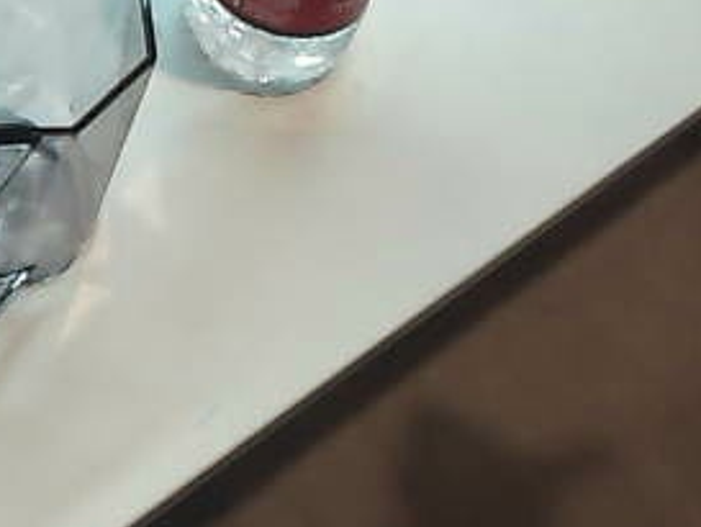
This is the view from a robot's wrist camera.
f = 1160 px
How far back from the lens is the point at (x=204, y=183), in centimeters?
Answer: roughly 40.2 cm
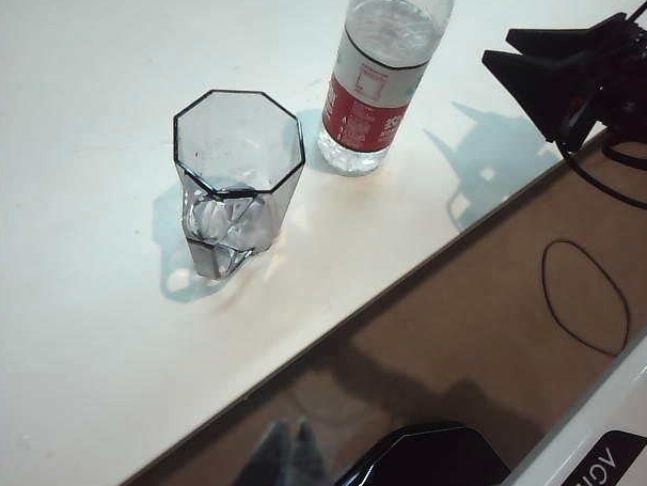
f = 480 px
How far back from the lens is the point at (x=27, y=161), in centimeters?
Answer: roughly 38.0 cm
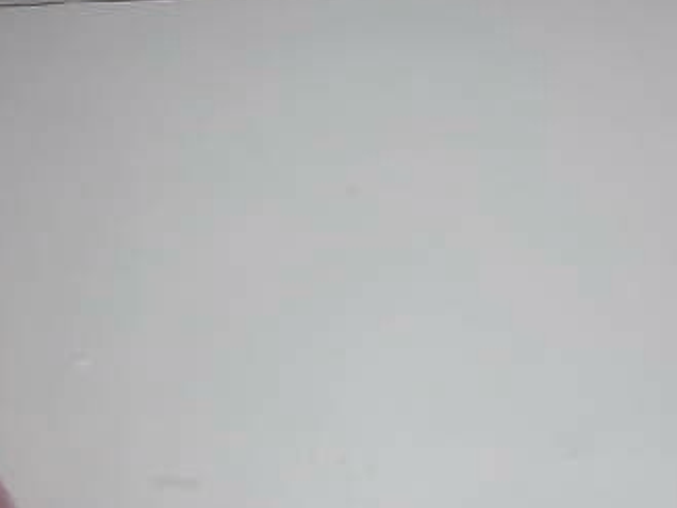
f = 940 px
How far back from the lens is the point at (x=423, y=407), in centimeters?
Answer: roughly 26.4 cm
